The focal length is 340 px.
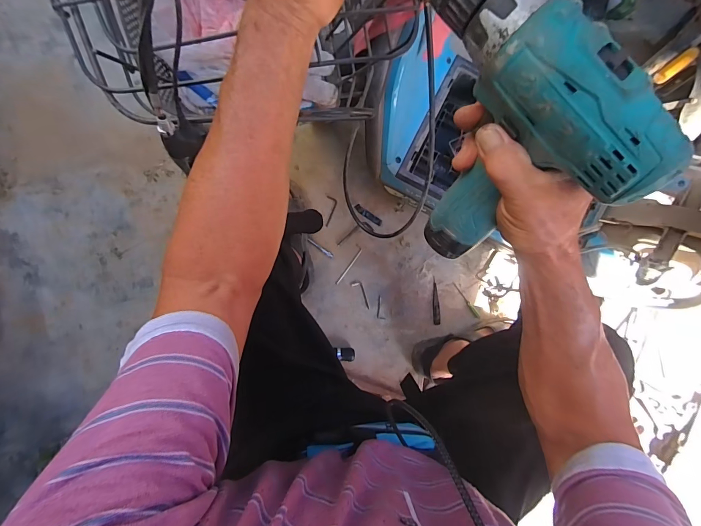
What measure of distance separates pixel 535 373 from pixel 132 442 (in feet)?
1.083

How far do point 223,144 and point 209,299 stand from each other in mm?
123

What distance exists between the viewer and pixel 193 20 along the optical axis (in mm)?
450

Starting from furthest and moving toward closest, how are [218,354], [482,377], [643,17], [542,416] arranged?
[643,17] > [482,377] > [542,416] > [218,354]

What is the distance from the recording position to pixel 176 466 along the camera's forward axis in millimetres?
188

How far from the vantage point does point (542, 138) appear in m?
0.200

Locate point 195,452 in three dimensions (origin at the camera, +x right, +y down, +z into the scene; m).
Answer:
(-0.091, 0.111, 0.199)

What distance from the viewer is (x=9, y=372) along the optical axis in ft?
2.883

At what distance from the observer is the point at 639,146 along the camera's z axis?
0.173 metres

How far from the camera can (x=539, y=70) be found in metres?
0.178

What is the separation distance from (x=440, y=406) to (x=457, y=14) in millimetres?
498

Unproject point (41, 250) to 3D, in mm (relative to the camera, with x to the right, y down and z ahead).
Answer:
(-783, -32, 861)

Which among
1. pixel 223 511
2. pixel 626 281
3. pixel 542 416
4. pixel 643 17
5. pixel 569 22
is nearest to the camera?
pixel 569 22

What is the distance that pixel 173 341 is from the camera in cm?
23.3

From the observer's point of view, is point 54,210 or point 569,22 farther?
point 54,210

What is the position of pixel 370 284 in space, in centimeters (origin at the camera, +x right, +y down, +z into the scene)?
(5.0, 5.4, 86.7)

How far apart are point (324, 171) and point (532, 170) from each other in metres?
0.680

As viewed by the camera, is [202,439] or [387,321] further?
[387,321]

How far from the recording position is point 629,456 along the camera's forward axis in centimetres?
29.3

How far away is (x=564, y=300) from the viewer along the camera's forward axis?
27.5cm

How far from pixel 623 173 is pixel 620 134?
0.021 m

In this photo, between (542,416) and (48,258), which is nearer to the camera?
(542,416)

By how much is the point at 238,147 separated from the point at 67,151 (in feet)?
2.990
